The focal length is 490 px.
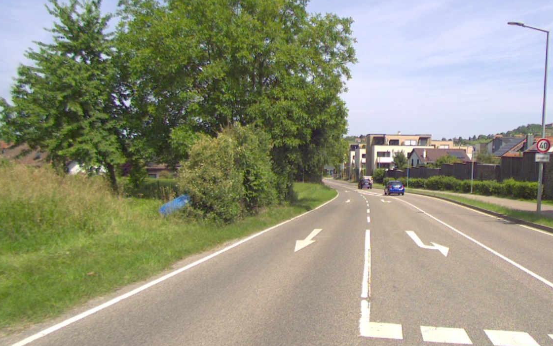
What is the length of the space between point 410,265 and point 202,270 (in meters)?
3.51

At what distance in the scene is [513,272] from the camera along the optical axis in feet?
25.8

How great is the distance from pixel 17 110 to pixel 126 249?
17900 mm

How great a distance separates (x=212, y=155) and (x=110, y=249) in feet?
19.6

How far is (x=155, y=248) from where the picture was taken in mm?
8926

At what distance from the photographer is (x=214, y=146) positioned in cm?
1489

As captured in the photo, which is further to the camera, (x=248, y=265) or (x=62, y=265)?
(x=248, y=265)

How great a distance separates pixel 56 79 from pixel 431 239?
56.9 ft

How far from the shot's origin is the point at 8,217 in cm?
823

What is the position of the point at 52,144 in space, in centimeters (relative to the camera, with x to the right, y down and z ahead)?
(-918, -112, 2122)

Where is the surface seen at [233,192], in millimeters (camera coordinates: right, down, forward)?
(-1198, 531, 14175)

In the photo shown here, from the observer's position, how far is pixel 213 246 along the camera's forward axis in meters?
10.7

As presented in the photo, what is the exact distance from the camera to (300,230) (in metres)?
14.2

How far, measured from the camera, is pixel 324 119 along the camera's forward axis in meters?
21.5

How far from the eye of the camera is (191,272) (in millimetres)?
7903

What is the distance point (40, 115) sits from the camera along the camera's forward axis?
70.6 ft

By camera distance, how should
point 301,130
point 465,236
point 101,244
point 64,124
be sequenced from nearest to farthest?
point 101,244 → point 465,236 → point 64,124 → point 301,130

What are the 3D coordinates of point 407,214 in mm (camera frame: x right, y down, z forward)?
(5766, 1766, 20985)

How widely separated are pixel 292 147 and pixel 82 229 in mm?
15354

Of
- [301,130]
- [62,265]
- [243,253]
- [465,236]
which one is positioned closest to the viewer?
[62,265]

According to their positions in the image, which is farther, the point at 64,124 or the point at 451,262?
the point at 64,124

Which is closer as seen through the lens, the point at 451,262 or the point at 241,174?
the point at 451,262

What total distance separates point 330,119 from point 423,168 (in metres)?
60.4
